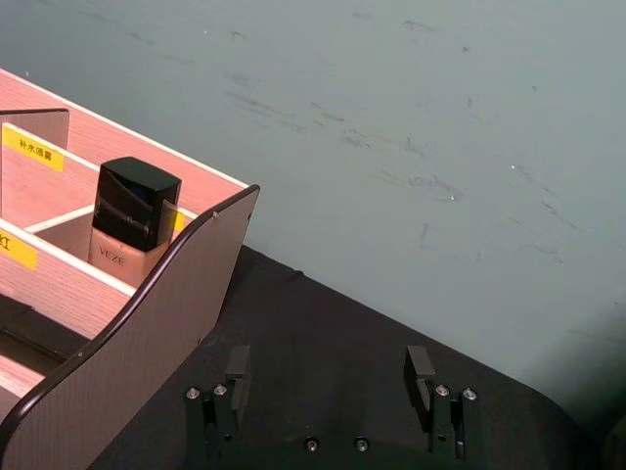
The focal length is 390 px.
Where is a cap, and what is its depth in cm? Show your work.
Position in the image: (138, 193)
Endpoints: (129, 245), (143, 161)
Apparent span = sqrt((143 - 129)^2 + (245 - 161)^2) = 85 px
Actual span ≈ 4.9 cm
Depth = focal length * actual span / apparent span = 390 * 4.9 / 85 = 22.5 cm
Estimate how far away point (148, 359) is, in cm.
22.1
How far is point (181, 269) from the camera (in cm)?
21.1
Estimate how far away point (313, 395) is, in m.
0.310
